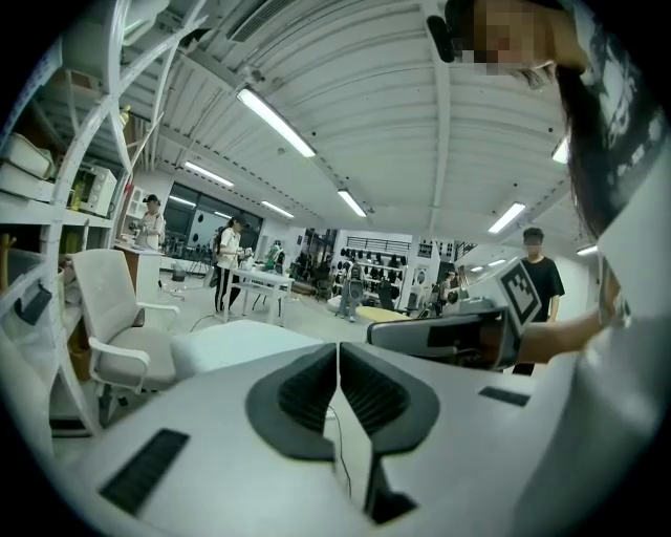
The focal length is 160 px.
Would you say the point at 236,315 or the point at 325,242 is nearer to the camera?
the point at 236,315

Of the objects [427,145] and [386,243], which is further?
[386,243]

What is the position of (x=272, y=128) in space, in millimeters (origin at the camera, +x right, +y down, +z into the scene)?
(-965, -2096, 1835)

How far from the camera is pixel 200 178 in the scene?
340.2cm

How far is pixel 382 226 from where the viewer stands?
15.940 feet

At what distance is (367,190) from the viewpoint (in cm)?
323.9

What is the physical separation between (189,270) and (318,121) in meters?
5.115

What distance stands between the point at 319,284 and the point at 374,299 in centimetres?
187.5

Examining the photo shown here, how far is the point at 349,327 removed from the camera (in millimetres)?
3033

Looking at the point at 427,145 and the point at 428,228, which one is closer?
the point at 427,145

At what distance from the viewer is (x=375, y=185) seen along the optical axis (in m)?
2.967

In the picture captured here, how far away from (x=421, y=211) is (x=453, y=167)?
168.5 centimetres

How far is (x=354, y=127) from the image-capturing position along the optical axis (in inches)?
66.03

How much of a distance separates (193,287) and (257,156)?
3.122 metres

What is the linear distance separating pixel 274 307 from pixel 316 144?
8.226 ft

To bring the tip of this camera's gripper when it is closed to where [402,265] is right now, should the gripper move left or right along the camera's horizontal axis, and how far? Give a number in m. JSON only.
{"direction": "right", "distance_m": 1.813}

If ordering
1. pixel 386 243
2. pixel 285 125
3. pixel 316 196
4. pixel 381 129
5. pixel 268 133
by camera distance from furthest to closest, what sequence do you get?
pixel 386 243
pixel 316 196
pixel 268 133
pixel 381 129
pixel 285 125

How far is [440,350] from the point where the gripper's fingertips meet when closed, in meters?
0.083

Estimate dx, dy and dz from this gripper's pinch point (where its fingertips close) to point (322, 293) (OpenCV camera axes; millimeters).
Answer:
(-459, 831, 5093)

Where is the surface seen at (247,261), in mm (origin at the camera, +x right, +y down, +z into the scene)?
(-1257, -72, 2086)

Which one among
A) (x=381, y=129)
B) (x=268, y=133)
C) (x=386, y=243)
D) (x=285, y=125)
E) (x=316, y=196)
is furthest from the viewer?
(x=386, y=243)

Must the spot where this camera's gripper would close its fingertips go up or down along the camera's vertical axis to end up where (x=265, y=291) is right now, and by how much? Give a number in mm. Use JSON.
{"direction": "down", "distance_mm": 279}

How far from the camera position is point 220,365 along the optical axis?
0.422m

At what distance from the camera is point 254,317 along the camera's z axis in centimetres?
238.2

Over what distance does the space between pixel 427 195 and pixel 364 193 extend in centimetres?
137.2

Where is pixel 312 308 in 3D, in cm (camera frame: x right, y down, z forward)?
(-57.1, 105.1, 382.4)

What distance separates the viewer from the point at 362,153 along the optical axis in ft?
7.098
